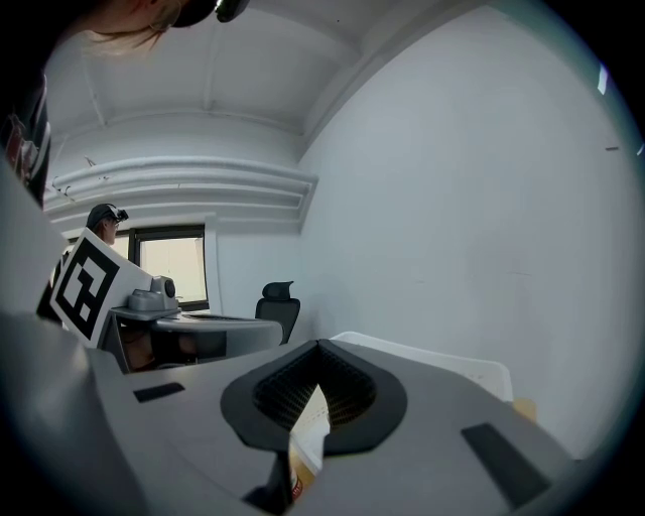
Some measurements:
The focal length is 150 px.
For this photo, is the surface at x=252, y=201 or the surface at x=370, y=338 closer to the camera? The surface at x=370, y=338
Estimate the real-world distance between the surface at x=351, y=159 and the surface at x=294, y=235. ~1.02 metres
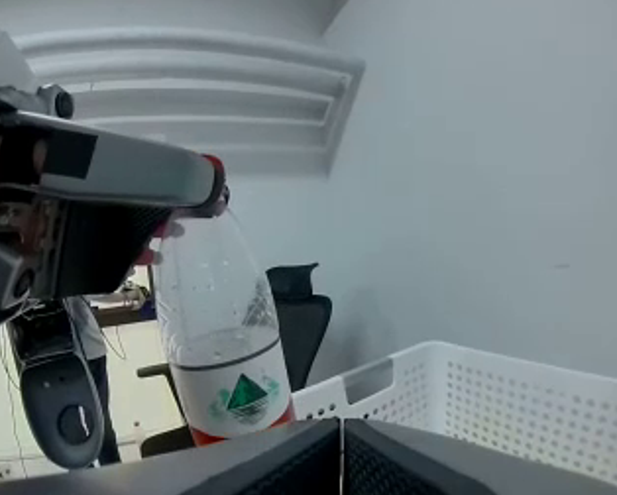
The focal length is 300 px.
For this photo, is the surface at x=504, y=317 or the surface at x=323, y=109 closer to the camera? The surface at x=504, y=317
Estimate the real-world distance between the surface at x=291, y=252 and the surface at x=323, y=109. ~0.91 metres
